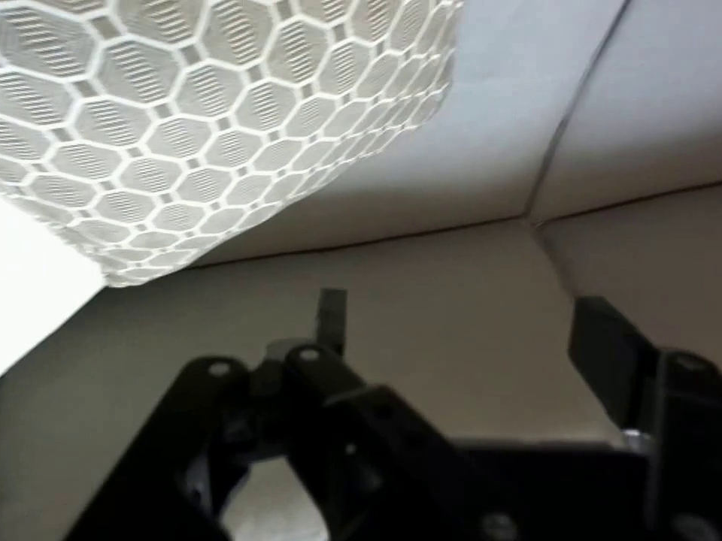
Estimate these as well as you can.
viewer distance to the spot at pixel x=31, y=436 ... 63.8 cm
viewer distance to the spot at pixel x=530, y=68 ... 65.5 cm
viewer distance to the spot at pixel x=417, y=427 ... 9.1 cm
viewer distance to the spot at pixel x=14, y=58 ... 30.0 cm
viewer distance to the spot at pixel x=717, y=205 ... 115.5 cm
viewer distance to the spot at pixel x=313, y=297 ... 84.9 cm
